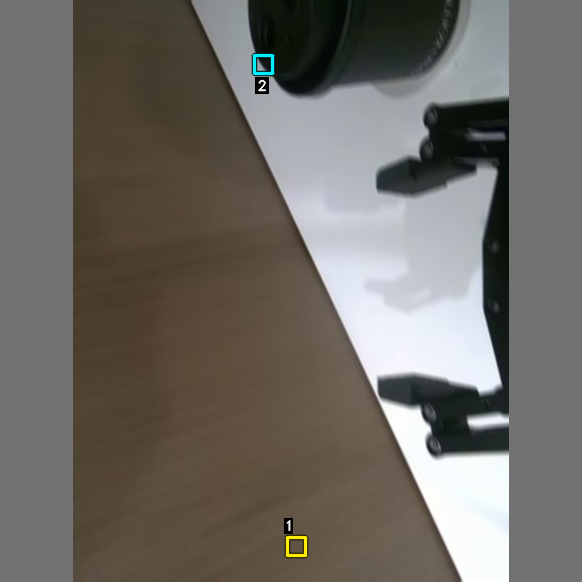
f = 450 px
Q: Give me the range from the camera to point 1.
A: 31.9 cm
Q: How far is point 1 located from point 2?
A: 32.1 cm
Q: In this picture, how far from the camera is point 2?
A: 24.6 cm
